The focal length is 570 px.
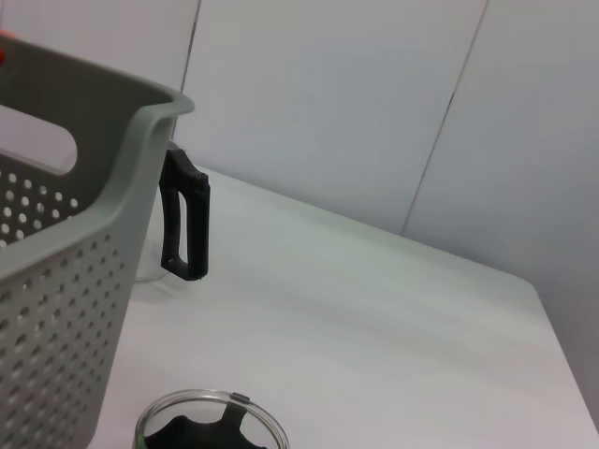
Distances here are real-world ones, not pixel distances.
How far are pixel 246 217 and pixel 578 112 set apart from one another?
0.48 metres

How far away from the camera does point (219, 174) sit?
0.90m

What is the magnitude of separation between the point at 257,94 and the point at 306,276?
36.1cm

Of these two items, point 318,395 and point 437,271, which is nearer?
point 318,395

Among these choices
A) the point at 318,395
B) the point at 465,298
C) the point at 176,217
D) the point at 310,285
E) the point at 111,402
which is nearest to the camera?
the point at 111,402

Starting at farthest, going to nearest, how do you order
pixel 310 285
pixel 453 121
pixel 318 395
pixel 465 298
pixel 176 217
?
pixel 453 121, pixel 465 298, pixel 310 285, pixel 176 217, pixel 318 395

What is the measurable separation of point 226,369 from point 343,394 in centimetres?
9.0

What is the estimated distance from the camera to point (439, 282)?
0.72 metres

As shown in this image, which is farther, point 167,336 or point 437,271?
point 437,271

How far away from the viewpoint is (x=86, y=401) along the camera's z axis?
0.895 feet

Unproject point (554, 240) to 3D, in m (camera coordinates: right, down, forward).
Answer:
(0.384, 0.019, 0.846)

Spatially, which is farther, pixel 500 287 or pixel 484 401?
pixel 500 287

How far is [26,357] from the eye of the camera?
197 mm

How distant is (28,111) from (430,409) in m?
0.35

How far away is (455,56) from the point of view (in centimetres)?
79.8

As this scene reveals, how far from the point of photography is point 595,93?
0.78 m

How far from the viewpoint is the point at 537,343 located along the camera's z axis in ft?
2.07

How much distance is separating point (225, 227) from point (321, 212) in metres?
0.21

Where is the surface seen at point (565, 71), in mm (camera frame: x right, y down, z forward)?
(367, -212, 777)

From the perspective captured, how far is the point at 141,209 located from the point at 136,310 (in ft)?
0.76

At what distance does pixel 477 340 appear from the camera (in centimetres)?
59.4

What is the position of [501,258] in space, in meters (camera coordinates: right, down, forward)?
(0.314, 0.046, 0.869)

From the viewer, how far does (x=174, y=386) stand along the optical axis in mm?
385
